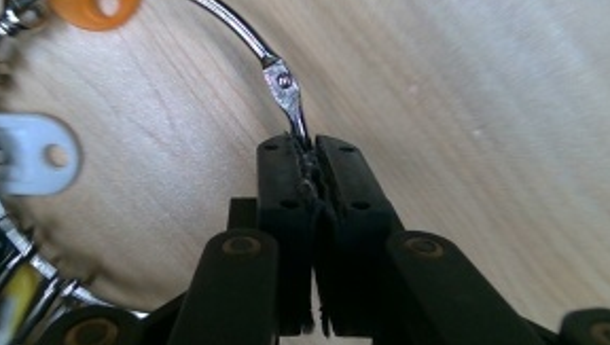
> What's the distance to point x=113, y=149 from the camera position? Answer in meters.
Roughly 0.117 meters.
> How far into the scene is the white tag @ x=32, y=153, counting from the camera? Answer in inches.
Depth: 4.5 inches.
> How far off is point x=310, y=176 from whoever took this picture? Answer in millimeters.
It's 90 millimeters away.
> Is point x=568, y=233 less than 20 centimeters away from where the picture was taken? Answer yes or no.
Yes.
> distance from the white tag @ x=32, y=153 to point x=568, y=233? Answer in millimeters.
That's roughly 146 millimeters.
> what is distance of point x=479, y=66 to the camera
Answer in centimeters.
Somewhere near 11.6 centimeters.
